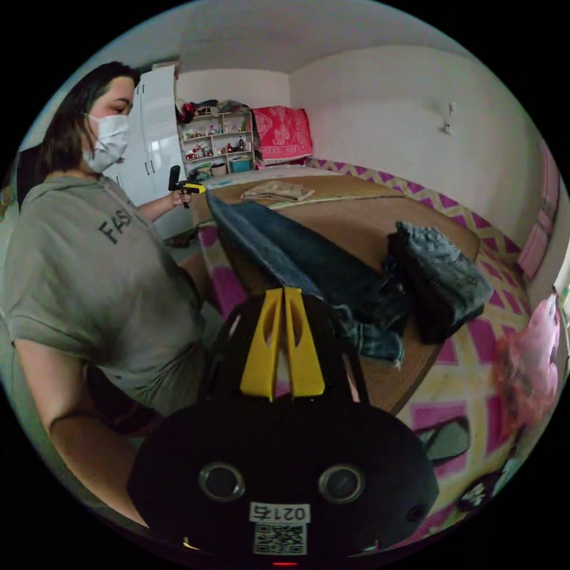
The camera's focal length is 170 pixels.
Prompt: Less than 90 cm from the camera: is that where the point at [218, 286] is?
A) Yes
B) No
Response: A) Yes

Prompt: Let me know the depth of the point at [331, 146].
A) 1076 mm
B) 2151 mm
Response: B) 2151 mm

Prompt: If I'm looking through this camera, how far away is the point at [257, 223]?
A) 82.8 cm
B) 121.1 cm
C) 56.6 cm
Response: A) 82.8 cm

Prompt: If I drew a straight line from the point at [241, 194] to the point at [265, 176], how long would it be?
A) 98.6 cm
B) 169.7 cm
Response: A) 98.6 cm

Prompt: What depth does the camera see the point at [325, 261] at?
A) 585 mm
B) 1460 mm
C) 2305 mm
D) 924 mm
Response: A) 585 mm

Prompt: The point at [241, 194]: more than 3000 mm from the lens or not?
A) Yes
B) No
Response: B) No

